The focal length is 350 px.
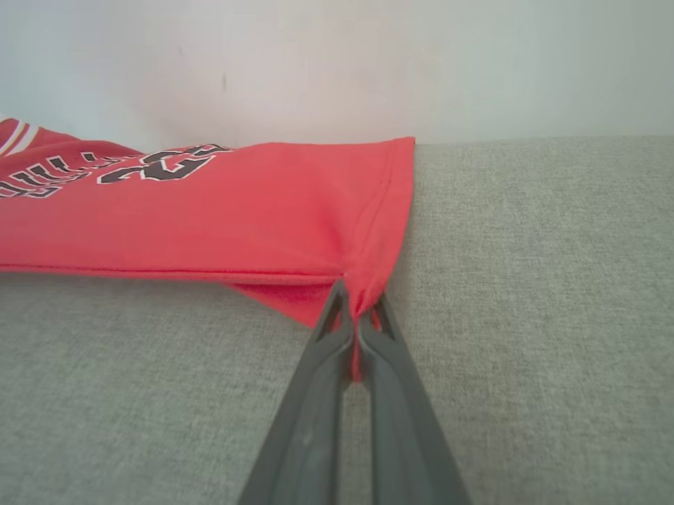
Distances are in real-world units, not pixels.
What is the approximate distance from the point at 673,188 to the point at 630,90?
184 millimetres

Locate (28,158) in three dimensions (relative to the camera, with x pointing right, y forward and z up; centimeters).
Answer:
(-19.4, 23.3, 5.9)

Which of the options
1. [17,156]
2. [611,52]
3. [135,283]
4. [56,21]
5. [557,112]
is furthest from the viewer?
[56,21]

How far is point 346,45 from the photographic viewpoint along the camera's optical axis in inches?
12.37

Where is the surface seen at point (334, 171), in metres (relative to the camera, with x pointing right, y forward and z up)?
(-0.001, 0.207, 0.047)

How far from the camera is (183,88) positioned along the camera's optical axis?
378 mm

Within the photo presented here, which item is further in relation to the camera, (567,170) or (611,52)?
(611,52)

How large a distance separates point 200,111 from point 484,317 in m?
0.378

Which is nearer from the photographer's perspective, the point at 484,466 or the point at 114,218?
the point at 484,466

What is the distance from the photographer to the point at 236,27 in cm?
32.6

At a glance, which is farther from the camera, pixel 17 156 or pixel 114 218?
pixel 17 156

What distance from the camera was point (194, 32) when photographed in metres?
0.338

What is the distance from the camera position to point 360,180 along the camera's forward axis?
0.644 feet

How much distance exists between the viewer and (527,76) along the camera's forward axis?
0.292m

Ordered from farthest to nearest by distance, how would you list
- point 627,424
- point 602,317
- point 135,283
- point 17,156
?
point 17,156
point 135,283
point 602,317
point 627,424

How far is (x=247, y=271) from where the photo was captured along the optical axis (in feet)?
0.475

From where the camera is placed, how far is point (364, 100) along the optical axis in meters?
0.343

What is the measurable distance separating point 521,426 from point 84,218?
21.9 cm

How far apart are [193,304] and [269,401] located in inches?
2.46

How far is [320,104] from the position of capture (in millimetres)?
356

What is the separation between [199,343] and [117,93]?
382 millimetres

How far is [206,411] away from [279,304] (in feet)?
0.155

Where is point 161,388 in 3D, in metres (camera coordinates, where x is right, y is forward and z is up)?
(-0.062, 0.124, -0.049)
